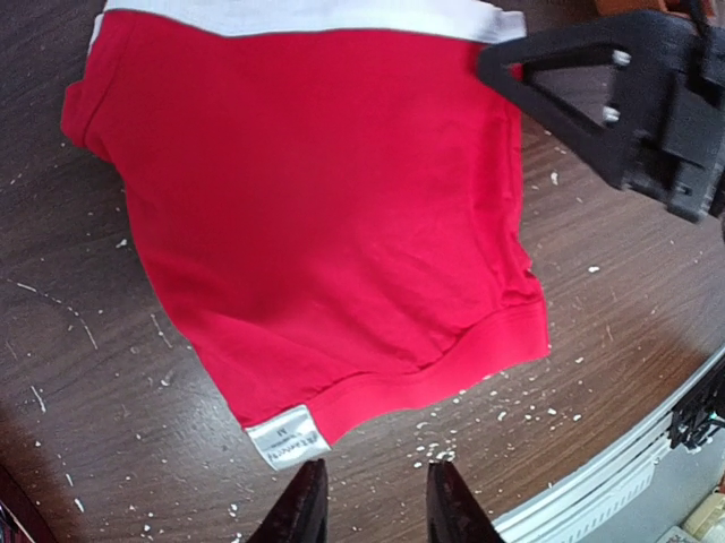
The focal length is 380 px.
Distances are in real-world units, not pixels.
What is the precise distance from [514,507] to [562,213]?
0.232 metres

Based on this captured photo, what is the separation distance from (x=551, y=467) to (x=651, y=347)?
0.133 metres

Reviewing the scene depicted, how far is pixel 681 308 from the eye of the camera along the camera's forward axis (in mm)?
266

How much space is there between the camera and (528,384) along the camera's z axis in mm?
225

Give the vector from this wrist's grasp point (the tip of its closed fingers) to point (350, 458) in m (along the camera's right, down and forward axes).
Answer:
(-0.014, 0.049, 0.109)

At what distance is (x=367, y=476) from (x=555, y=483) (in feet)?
0.584

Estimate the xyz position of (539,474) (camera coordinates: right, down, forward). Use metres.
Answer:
(0.132, 0.153, 0.257)

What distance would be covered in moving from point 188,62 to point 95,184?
0.067 meters

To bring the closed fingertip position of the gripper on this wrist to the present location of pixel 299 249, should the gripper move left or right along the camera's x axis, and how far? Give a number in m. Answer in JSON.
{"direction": "left", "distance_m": 0.031}

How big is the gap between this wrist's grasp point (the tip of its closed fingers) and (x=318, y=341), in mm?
77

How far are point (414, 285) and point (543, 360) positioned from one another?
0.379 ft

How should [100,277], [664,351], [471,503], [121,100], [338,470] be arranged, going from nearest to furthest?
[471,503] < [121,100] < [100,277] < [338,470] < [664,351]

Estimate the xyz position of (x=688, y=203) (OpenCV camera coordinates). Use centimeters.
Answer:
(10.2, -2.6, 9.2)

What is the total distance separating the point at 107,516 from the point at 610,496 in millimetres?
447

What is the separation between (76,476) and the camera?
15.9 centimetres

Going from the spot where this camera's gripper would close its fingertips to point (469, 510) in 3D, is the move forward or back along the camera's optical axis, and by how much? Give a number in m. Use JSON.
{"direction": "back", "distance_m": 0.027}

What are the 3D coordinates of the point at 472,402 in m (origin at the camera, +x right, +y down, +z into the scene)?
(0.060, 0.072, 0.216)

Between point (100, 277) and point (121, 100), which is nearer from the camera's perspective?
point (121, 100)

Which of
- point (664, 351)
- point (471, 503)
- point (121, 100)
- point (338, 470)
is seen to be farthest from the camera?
point (664, 351)

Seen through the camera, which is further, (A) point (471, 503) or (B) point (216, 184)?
(B) point (216, 184)

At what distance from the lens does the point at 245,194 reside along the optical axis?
0.141m

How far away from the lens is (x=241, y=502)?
191 mm

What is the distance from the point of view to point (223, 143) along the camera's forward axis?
133 millimetres

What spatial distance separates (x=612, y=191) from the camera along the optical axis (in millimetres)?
210

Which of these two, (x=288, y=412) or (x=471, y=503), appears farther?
(x=288, y=412)

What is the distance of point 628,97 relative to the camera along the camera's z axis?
0.338 feet

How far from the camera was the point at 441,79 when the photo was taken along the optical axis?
0.152 m
